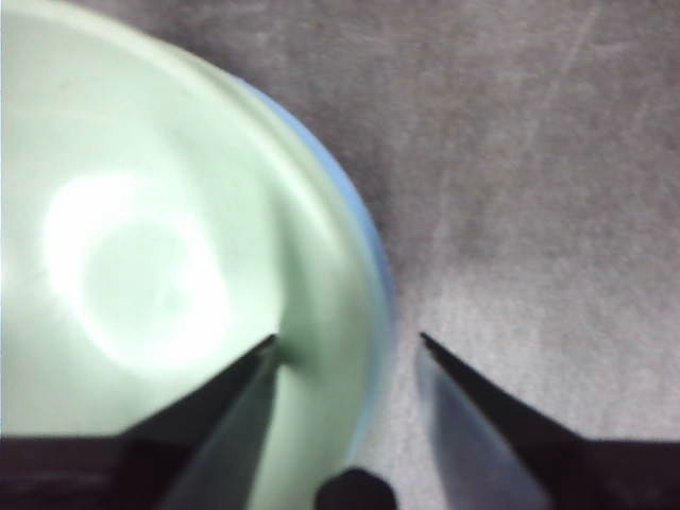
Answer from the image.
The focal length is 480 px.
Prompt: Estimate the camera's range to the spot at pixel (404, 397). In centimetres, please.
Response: about 16.9 centimetres

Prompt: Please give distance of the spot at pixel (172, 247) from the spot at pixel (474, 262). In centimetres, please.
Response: about 9.8 centimetres

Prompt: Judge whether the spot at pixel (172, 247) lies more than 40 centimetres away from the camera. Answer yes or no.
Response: no

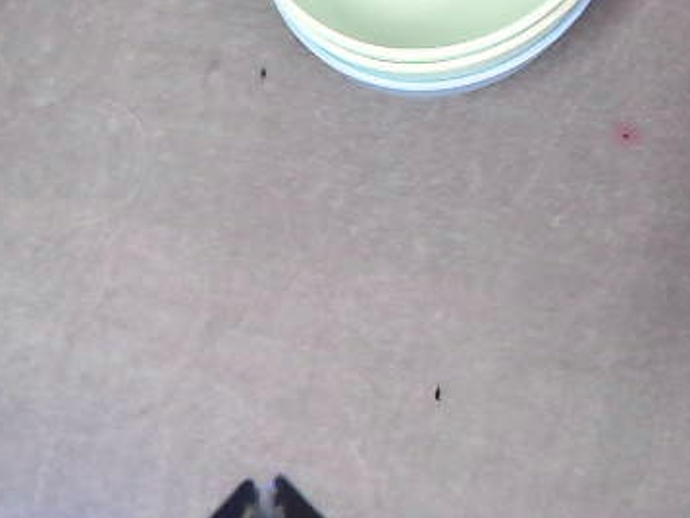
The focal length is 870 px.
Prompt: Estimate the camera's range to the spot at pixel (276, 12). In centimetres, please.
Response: about 41.2 centimetres

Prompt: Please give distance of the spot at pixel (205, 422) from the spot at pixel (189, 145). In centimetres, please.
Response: about 12.9 centimetres

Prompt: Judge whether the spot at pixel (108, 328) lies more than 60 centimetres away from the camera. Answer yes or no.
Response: no

